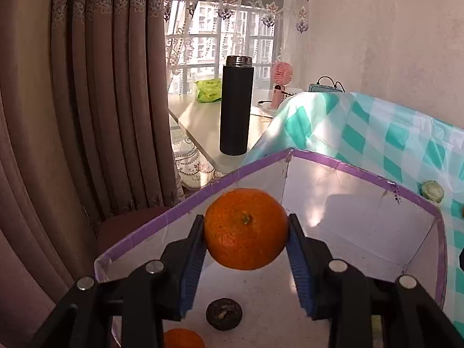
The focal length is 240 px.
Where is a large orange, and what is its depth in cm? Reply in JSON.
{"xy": [245, 228], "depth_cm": 9.9}
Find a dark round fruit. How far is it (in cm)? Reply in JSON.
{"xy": [223, 312], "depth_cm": 22.0}
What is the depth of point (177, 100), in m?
0.981
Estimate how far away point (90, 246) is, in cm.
65.4
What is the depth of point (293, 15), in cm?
102.7
